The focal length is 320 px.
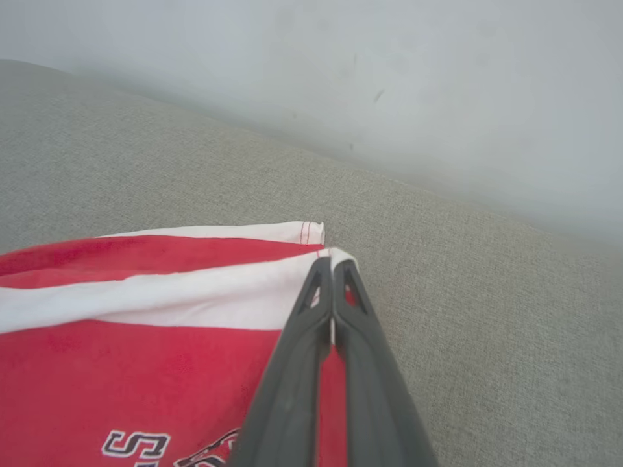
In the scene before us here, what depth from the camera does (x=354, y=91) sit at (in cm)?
39.5

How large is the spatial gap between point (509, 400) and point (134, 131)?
40.8cm

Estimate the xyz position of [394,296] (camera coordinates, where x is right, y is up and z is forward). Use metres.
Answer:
(0.060, -0.045, 0.222)

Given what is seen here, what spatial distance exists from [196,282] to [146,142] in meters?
0.20

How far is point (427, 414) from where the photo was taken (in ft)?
0.57

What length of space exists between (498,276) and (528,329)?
4.5cm

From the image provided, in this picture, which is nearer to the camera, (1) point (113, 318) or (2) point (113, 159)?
(1) point (113, 318)

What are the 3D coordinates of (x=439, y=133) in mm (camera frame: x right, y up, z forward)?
(156, 122, 379)

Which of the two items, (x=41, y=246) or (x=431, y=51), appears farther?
(x=431, y=51)

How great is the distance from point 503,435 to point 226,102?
1.726 feet

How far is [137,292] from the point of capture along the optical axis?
205mm

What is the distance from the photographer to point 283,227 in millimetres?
253

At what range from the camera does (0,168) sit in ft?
1.04

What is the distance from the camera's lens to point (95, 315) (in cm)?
20.6

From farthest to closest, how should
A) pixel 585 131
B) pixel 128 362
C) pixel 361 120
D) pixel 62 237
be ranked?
1. pixel 361 120
2. pixel 585 131
3. pixel 62 237
4. pixel 128 362

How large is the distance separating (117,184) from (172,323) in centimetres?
15.8

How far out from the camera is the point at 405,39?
1.069ft

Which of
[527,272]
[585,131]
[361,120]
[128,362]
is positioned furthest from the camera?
[361,120]

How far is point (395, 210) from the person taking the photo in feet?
0.91

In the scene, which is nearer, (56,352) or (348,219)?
(56,352)

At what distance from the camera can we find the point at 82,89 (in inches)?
16.13

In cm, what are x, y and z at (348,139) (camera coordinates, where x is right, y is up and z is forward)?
(5.3, 13.1, 45.0)

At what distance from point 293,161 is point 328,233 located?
10.3 centimetres
